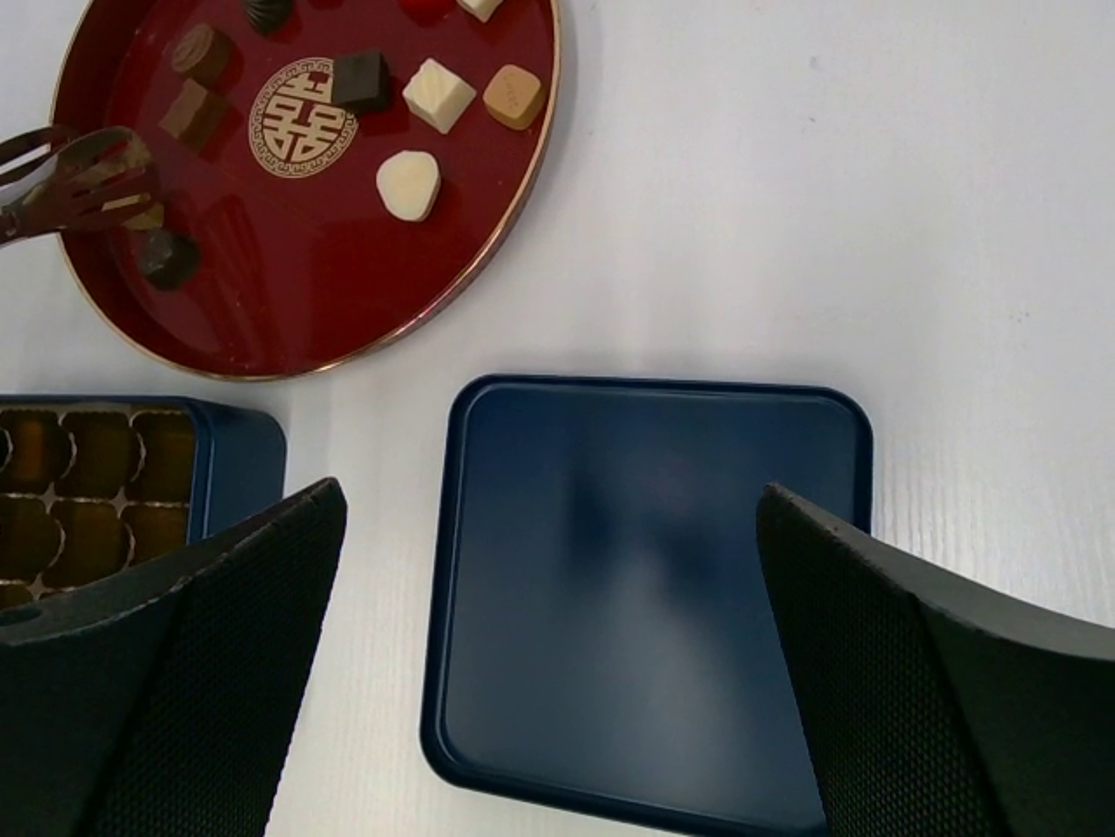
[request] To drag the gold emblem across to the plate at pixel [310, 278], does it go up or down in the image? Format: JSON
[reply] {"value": "down"}
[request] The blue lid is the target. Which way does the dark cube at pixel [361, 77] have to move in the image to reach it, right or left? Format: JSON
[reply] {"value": "right"}
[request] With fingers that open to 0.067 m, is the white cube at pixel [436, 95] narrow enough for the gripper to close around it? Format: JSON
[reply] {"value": true}
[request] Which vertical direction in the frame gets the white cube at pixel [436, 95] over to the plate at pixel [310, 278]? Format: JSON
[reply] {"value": "down"}
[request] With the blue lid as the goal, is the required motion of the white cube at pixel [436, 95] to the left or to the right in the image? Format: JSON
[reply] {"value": "right"}
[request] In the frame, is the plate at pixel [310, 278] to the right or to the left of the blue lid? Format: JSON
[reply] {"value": "left"}
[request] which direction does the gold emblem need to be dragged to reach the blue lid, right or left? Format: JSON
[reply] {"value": "right"}
